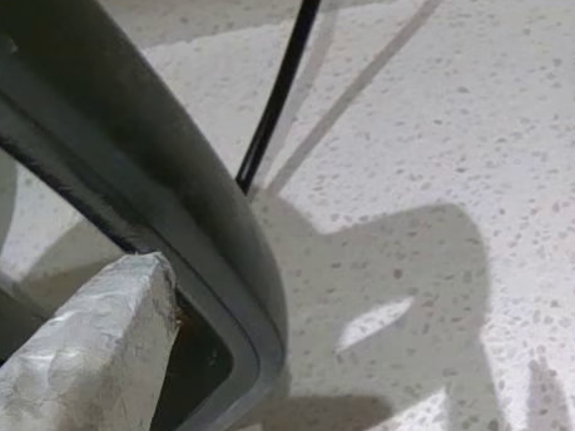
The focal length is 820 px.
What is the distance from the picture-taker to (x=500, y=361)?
278mm

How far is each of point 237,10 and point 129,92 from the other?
289 millimetres

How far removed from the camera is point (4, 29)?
113 mm

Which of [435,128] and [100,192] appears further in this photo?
[435,128]

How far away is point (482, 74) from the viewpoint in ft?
1.157

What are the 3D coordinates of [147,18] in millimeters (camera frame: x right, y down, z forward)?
(-64, -92, 417)

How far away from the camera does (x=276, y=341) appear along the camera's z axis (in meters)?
0.165

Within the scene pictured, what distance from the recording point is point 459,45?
36.6 cm

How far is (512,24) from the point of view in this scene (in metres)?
0.362

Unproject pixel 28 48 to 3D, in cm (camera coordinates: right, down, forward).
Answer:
(-3.3, -2.1, 11.5)

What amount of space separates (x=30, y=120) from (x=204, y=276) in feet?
0.132

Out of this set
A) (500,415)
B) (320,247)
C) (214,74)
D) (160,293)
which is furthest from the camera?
(214,74)

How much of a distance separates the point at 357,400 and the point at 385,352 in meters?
0.020

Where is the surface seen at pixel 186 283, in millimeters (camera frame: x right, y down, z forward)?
(-17, 12, 146)

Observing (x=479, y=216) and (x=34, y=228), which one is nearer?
(x=479, y=216)

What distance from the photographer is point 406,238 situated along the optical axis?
1.047ft

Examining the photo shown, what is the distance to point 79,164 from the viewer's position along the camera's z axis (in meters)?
0.125

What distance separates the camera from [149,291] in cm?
11.8

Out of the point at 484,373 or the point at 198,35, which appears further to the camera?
the point at 198,35

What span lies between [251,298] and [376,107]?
0.221 metres

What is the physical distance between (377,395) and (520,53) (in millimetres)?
164

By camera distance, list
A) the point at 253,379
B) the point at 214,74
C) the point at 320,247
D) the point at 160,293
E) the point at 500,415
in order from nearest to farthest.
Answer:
the point at 160,293, the point at 253,379, the point at 500,415, the point at 320,247, the point at 214,74

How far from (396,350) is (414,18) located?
0.166 metres
